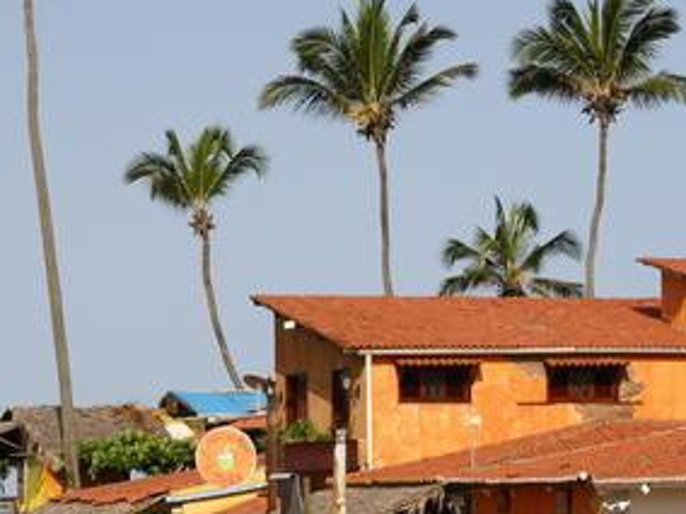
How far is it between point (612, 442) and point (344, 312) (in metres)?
9.63

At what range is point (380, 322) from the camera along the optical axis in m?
48.6

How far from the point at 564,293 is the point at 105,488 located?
2143cm

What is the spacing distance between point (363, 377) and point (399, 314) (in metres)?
3.15

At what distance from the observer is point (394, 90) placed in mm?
65870

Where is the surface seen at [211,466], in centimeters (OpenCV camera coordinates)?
(-280, 448, 5077)

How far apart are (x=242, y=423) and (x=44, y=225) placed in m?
7.73

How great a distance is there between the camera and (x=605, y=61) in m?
64.5

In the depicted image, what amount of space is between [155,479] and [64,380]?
5980 mm

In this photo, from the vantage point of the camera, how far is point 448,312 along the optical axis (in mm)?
49972

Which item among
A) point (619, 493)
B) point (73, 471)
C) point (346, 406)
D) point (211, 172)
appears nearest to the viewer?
point (619, 493)

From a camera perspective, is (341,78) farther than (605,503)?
Yes

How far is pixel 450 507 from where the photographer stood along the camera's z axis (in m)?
42.1

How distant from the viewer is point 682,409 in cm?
4830

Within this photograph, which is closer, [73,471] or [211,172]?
[73,471]

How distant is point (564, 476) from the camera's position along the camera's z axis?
37.2m

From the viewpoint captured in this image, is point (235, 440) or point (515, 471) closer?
point (515, 471)

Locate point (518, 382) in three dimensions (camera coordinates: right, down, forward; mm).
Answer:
(3496, 2507, 47427)

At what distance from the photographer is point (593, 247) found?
6839cm

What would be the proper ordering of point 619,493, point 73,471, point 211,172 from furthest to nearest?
point 211,172 > point 73,471 > point 619,493

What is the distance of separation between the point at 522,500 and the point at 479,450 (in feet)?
14.5

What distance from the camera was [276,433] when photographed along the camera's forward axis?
167ft

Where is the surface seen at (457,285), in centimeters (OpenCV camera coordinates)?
(364, 92, 7548)
